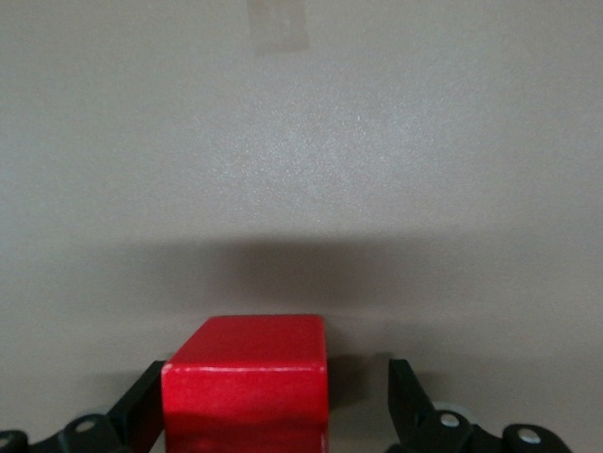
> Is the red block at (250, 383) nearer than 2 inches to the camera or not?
No.
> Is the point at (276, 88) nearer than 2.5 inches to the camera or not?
No.
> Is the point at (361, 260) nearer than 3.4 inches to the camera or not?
No.
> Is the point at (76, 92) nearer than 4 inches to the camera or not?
No.
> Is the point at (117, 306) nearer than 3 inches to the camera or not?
No.
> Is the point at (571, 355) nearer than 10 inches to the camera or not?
Yes.
